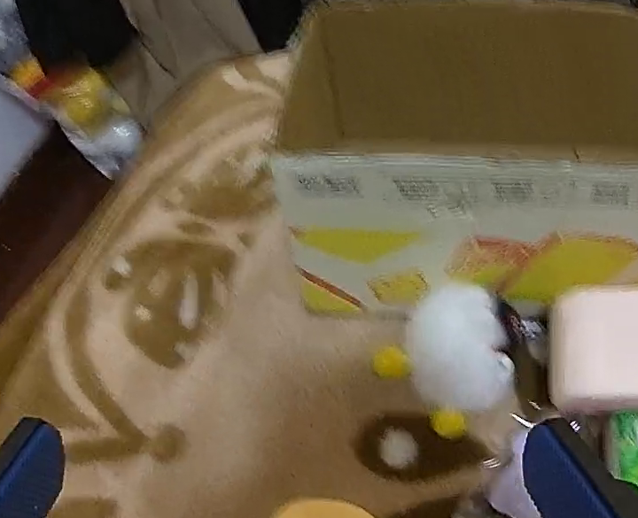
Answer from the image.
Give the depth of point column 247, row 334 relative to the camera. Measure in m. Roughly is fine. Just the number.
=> 0.31
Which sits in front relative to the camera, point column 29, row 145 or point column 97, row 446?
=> point column 97, row 446
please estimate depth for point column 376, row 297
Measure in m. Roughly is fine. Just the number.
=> 0.28
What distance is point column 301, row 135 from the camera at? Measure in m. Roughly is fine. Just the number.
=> 0.27
